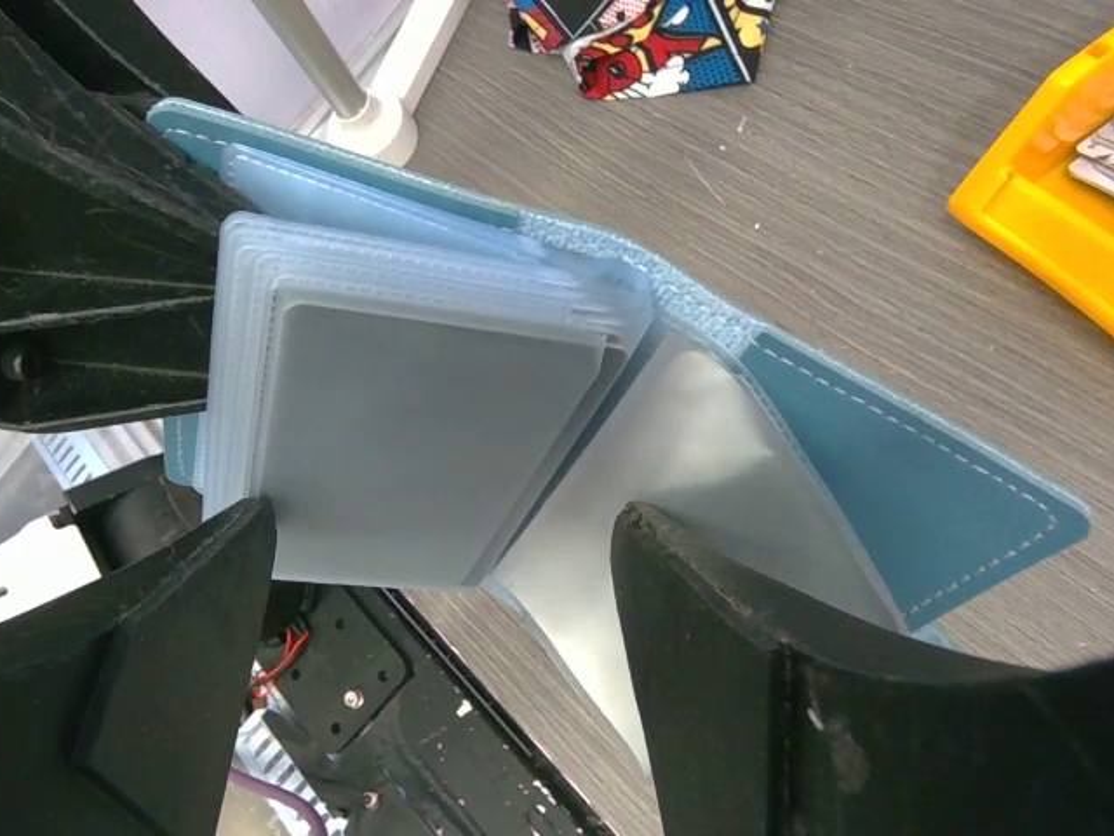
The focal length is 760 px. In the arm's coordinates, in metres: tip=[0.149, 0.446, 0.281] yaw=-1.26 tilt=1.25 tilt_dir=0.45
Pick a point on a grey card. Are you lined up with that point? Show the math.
Grey card: at (437, 444)
Going straight down, the gripper lands at: (436, 518)
Error right in the image ≈ 0.010 m
Error up in the image ≈ 0.007 m
Image right, in the arm's axes = (cos(yaw), sin(yaw)) = (cos(-1.26), sin(-1.26)) = (0.306, -0.952)
Image up, in the arm's axes = (-sin(yaw), cos(yaw)) = (0.952, 0.306)
Move = error right × image right + error up × image up = 0.010 × (0.306, -0.952) + 0.007 × (0.952, 0.306) = (0.010, -0.007) m
Goal = tip + move = (0.149, 0.446) + (0.010, -0.007) = (0.159, 0.439) m
Length of the move = √(0.010² + (-0.007)²) = 0.012 m
Lined up (within 0.02 m)? 0.012 < 0.02, so yes
